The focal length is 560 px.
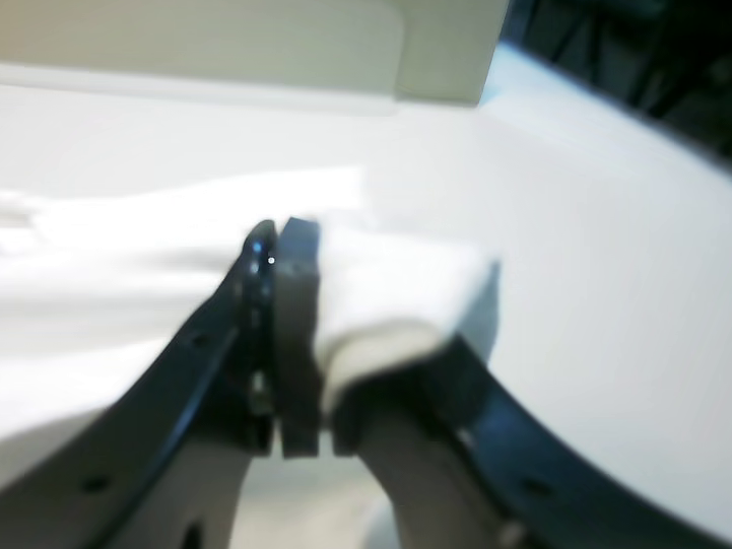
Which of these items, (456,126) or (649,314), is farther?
(456,126)

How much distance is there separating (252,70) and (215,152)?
0.17 m

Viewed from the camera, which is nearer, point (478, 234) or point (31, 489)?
point (31, 489)

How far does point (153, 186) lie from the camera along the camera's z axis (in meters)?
0.41

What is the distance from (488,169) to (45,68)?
1.570 ft

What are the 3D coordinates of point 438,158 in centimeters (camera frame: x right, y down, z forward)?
(7.0, -11.4, 55.5)

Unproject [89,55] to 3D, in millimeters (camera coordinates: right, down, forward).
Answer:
(-293, -232, 585)

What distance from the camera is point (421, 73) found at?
0.63 m

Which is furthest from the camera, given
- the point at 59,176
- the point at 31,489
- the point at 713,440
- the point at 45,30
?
the point at 45,30

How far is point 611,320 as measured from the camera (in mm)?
369

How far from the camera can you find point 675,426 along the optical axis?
11.54 inches

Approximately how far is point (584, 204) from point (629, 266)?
106 millimetres

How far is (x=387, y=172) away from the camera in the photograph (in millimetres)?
504

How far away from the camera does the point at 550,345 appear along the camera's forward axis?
1.089 feet

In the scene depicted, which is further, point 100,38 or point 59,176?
point 100,38

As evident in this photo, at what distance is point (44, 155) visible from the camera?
425mm

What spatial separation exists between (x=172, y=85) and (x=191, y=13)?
0.08 meters

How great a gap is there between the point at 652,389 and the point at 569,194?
0.876 feet

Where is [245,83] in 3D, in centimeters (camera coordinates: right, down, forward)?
(-13.5, -21.1, 61.9)

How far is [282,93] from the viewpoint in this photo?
24.31 inches

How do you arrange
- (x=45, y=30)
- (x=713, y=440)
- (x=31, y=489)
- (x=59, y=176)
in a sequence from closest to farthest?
1. (x=31, y=489)
2. (x=713, y=440)
3. (x=59, y=176)
4. (x=45, y=30)

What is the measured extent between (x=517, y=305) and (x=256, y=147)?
28.1cm

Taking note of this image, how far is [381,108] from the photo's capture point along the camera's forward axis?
2.123ft
